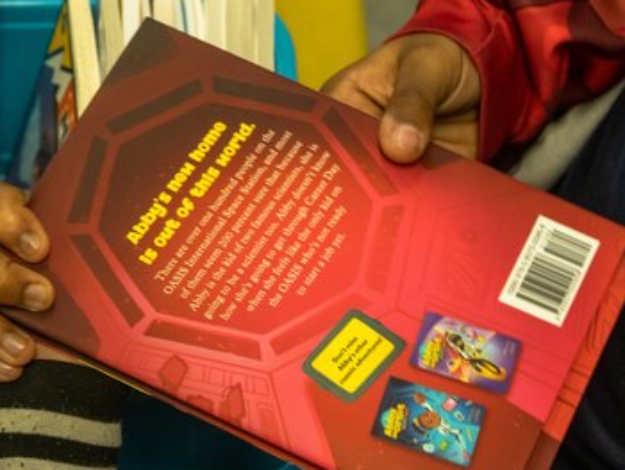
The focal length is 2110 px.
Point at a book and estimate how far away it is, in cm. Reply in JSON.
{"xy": [324, 283], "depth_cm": 80.0}
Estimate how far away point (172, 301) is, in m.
0.801
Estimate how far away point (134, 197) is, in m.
0.827
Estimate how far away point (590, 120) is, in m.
0.940
